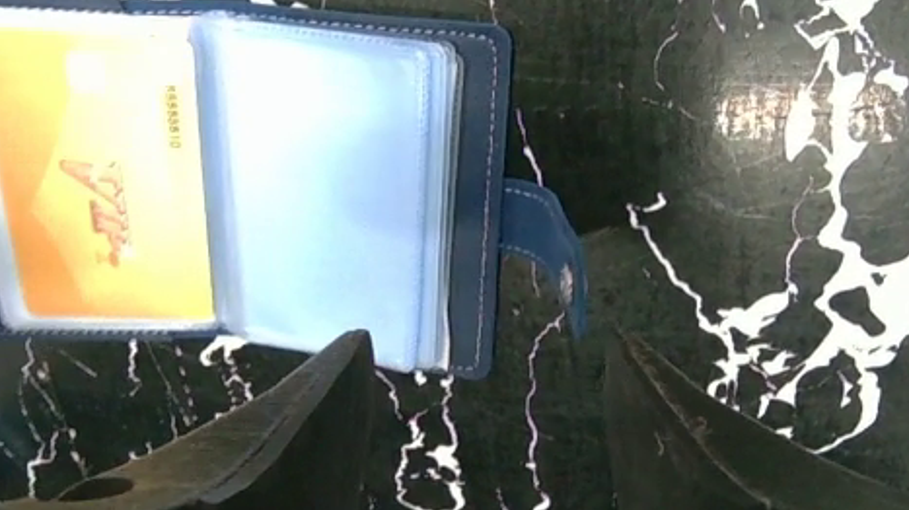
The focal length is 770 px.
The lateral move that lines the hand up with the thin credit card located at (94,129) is 10.7 cm to the left.
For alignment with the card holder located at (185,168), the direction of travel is left.
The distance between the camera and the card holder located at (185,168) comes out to 20.9 cm.
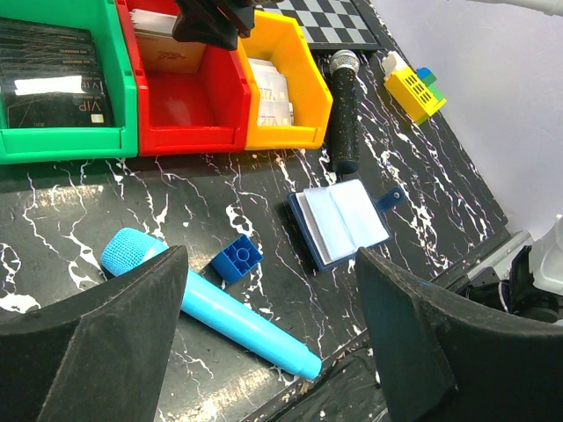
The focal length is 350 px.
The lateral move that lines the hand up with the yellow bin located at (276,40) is 0.3 cm to the right.
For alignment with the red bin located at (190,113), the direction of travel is left.
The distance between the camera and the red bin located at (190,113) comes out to 42.0 cm.
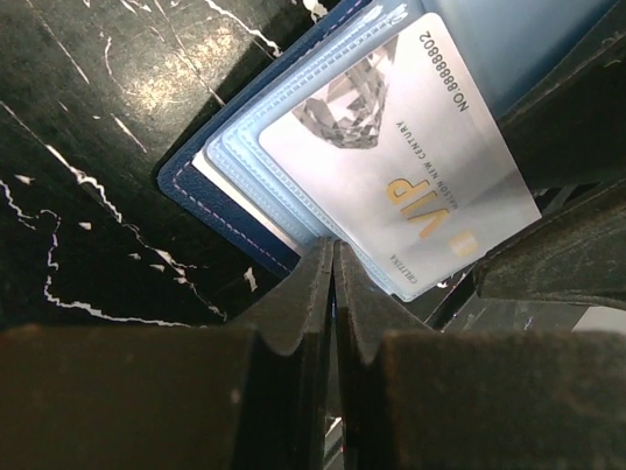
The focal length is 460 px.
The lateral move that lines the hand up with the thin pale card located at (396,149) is 1.8 cm to the right.
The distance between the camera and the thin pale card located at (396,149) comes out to 12.8 cm.
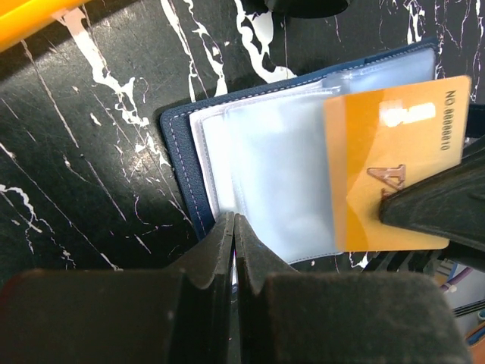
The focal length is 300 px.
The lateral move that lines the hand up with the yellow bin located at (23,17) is 4.7 cm to the left.
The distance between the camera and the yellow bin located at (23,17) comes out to 6.7 cm.
